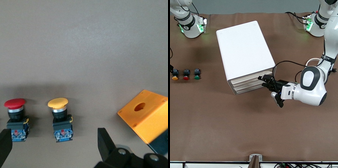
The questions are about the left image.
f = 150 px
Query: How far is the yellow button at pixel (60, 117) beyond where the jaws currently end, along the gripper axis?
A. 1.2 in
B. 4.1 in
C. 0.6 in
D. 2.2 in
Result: B
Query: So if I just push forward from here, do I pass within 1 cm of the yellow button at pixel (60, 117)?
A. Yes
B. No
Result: B
